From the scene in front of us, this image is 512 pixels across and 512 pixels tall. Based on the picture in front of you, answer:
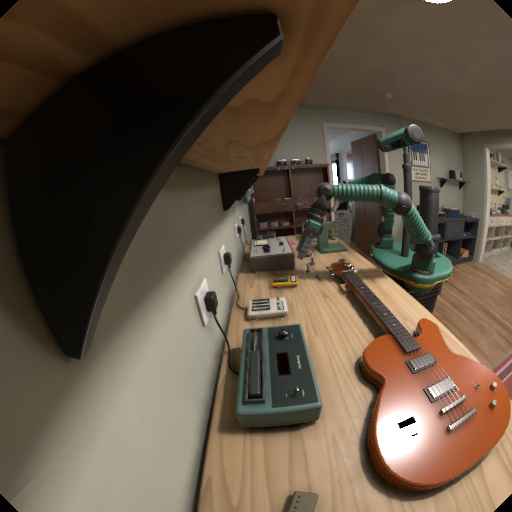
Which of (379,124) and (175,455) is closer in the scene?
(175,455)

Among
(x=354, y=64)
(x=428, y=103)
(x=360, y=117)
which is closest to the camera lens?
(x=354, y=64)

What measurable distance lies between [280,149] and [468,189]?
354.3 cm

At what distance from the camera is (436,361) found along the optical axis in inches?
11.57

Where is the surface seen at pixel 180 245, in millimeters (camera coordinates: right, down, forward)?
(-141, -20, 375)

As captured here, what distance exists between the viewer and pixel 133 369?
18.0 centimetres

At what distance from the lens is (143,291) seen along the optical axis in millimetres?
234

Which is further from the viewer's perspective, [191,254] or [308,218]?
[308,218]

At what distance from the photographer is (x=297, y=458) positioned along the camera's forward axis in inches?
9.23

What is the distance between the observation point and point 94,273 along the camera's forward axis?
0.244ft

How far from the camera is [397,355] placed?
14.41 inches

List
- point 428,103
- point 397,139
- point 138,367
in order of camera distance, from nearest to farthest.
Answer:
point 138,367 < point 397,139 < point 428,103

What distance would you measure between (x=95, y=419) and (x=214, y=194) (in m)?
0.70

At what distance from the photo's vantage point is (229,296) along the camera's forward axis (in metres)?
0.81

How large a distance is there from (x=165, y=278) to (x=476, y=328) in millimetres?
2557

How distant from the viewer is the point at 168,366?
0.26 m

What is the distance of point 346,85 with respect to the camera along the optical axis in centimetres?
149.3

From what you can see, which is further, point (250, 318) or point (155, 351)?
point (250, 318)

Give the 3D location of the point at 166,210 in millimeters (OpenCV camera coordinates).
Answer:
(-149, -76, 323)

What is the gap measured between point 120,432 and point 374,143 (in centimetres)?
350.8

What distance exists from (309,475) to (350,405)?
0.551 ft

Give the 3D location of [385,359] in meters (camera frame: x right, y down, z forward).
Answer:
(0.288, 0.230, 0.367)

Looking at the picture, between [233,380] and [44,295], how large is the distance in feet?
1.47
